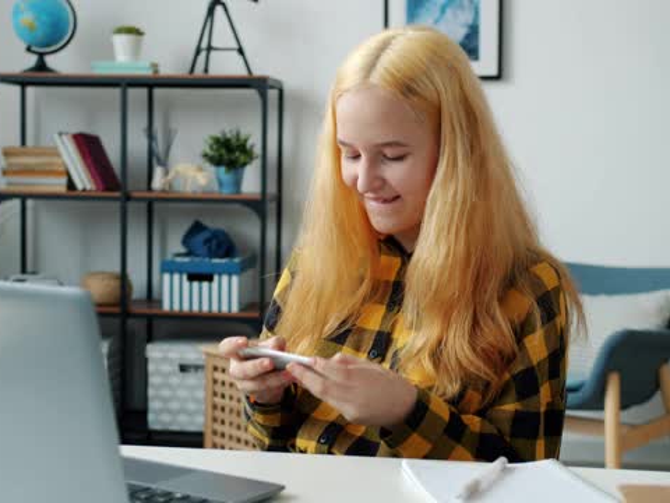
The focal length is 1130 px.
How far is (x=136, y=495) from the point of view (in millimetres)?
1203

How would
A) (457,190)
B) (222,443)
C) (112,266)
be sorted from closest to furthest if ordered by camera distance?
1. (457,190)
2. (222,443)
3. (112,266)

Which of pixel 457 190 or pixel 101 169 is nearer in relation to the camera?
pixel 457 190

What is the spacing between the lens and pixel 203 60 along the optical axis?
430cm

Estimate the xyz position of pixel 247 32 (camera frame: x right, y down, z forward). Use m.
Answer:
(-0.33, -0.83, 4.28)

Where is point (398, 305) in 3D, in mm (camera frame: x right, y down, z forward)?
(94, 80, 1674)

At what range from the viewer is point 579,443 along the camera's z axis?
421cm

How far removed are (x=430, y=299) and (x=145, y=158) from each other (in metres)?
2.93

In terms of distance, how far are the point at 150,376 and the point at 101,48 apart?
1286 millimetres

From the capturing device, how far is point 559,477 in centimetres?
130

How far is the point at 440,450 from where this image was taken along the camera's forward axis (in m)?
1.47

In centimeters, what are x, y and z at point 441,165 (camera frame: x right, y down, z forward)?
(15, -12, 161)

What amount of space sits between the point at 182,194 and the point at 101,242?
58 centimetres

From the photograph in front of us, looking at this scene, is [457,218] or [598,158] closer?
[457,218]

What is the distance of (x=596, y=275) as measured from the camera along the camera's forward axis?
3.94m

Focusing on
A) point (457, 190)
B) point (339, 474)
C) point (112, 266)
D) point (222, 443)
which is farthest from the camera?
point (112, 266)

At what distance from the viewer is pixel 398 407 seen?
141 cm

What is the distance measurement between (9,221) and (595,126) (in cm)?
229

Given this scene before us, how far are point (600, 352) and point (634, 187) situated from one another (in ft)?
3.21

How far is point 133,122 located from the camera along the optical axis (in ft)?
14.3

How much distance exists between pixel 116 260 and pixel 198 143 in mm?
562

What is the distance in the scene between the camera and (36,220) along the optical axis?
4428 millimetres
